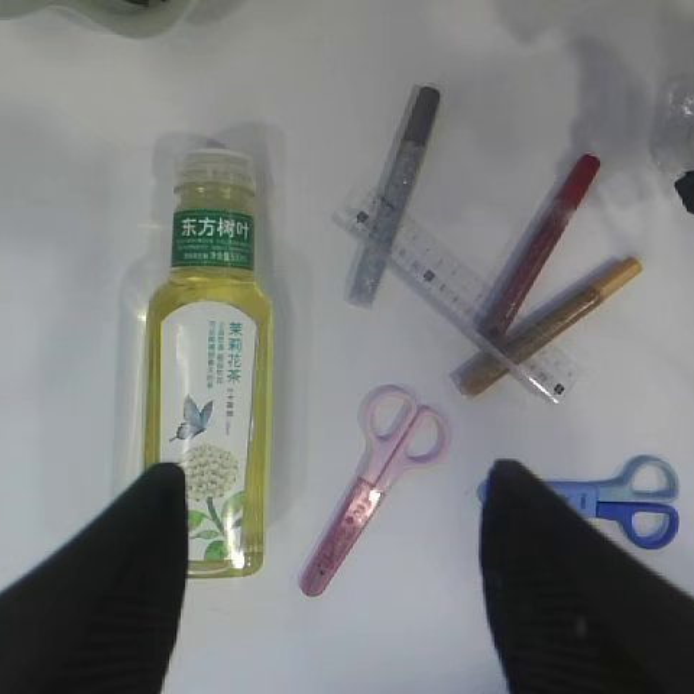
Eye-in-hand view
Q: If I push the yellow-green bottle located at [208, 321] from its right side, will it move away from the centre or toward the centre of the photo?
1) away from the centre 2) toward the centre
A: 1)
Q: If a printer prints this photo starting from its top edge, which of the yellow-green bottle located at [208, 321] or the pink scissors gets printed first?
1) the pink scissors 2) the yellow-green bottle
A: 2)
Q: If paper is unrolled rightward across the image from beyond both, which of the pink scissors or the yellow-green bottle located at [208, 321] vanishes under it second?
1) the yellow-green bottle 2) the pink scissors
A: 2)
